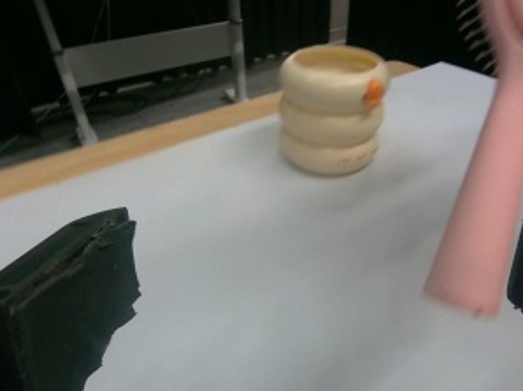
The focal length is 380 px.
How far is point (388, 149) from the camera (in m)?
0.42
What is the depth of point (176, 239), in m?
0.31
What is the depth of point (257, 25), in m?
2.15
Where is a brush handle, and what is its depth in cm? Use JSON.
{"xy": [488, 202], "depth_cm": 16.1}
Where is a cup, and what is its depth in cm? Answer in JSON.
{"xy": [332, 111], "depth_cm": 33.3}
